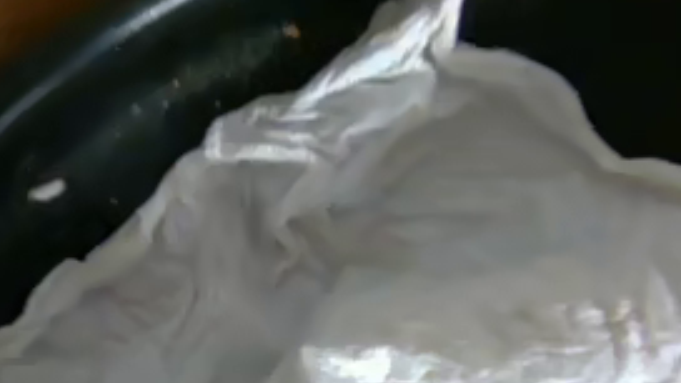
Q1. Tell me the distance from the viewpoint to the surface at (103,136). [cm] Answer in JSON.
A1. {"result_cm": 13.3}

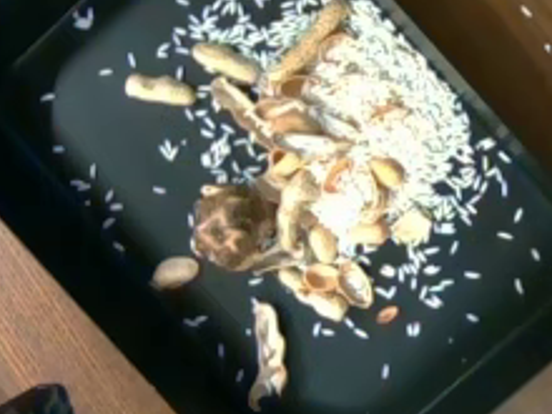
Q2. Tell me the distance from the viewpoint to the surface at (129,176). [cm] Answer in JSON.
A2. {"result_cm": 40.0}

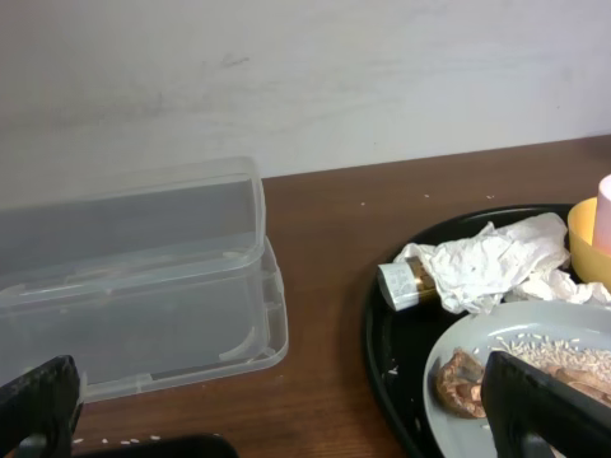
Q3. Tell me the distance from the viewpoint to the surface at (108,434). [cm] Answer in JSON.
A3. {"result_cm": 27.4}

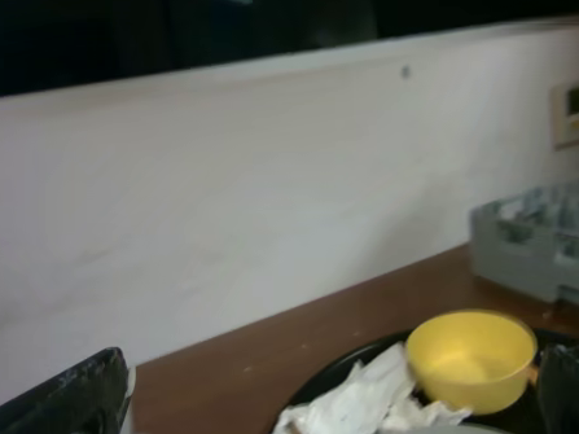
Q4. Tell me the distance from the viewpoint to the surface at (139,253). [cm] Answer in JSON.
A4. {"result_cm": 60.1}

